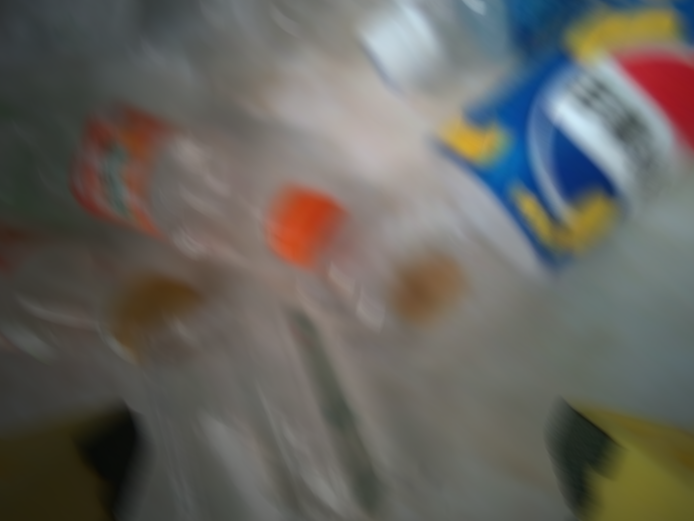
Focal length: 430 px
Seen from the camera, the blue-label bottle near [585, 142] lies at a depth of 4.5in.
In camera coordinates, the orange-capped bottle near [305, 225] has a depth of 6.3in.
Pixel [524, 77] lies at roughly 5.0in from the camera.
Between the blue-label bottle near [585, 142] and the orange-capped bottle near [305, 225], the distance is 3.7in.
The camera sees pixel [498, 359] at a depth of 6.4in.
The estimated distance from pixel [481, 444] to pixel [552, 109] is 4.7in.
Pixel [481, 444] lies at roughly 6.3in from the camera.
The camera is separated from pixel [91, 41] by 8.0in.
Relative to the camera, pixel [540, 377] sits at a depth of 6.2in.
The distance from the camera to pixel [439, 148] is 5.2in.
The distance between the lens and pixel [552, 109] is 4.6in.
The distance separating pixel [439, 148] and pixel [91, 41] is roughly 7.2in.
